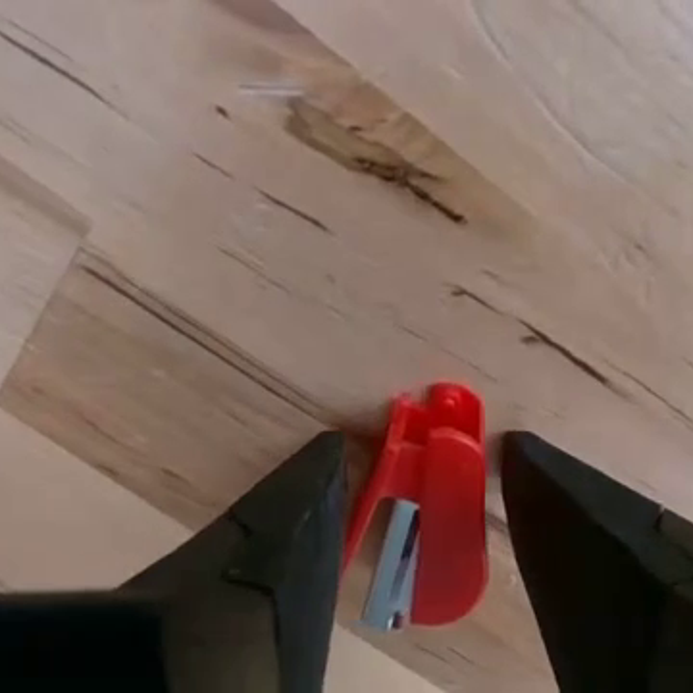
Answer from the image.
Prompt: How far vertically does the small red stapler near (x=430, y=511) sit from the gripper's forward line, in the gripper's own frame (cm)? Return JSON. Count down as positive.
Response: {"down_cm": 0.3}

